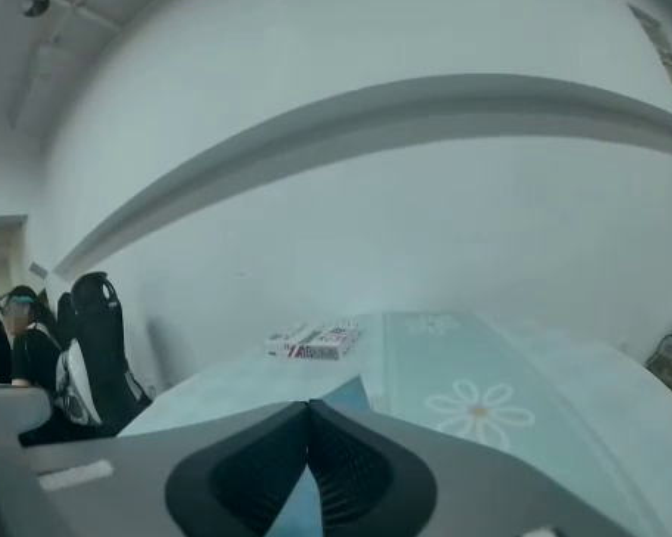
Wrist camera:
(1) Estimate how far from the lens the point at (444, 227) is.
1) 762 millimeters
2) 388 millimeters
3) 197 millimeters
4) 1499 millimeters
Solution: 1
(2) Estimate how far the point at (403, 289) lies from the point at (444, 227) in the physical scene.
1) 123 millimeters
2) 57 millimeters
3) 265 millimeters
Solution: 3
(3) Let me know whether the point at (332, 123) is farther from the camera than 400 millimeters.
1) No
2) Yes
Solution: 2
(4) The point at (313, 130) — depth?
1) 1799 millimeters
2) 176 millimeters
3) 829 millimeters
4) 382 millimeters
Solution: 3
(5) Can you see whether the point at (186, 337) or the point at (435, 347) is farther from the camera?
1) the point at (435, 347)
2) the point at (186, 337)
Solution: 2
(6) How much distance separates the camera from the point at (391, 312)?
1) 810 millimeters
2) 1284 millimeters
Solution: 1
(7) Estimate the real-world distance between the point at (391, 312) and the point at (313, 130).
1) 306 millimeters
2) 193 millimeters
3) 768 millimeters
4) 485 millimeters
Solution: 3
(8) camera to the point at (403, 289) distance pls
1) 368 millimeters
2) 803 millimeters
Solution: 2
